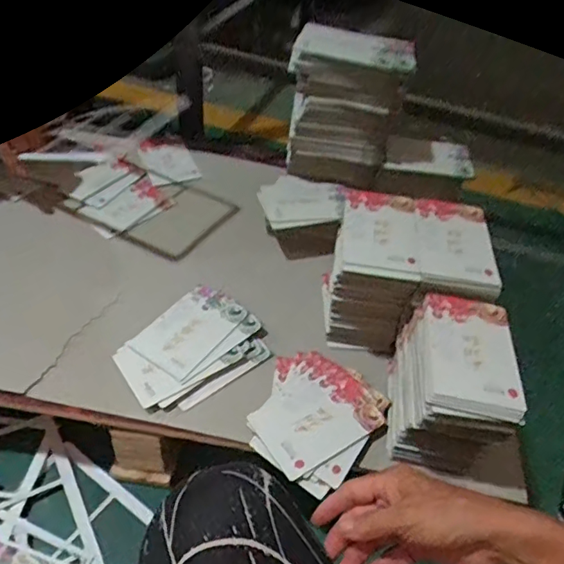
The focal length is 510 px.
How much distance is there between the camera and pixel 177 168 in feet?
3.034

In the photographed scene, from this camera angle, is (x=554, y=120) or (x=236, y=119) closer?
(x=554, y=120)

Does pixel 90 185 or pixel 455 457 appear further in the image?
pixel 90 185

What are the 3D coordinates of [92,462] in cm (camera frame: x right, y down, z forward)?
(-25.2, 24.1, 68.3)

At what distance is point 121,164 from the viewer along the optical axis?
0.907 meters

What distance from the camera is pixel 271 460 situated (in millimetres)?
545

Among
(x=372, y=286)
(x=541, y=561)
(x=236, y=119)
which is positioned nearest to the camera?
(x=541, y=561)

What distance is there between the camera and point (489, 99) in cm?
82.4

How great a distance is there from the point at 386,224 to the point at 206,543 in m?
0.416

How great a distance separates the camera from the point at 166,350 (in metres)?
0.631

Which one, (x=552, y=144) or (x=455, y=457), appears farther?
(x=552, y=144)

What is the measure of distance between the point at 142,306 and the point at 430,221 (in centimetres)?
38.4

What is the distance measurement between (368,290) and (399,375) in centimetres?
10.5

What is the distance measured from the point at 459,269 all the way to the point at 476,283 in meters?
0.026

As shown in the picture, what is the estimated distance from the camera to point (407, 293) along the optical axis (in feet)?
1.917

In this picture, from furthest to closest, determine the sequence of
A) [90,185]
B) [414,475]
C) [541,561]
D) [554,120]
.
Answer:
[90,185], [554,120], [414,475], [541,561]

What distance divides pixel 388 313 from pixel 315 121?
1.030 ft

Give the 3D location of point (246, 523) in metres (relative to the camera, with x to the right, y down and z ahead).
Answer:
(-0.023, 0.156, 0.332)

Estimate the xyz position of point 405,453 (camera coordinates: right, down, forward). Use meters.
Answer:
(0.135, 0.188, 0.563)

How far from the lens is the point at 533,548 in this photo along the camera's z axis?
1.113 ft

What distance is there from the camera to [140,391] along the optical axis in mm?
593

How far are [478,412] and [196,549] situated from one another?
0.283 meters

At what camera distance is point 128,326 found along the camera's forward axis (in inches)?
25.89
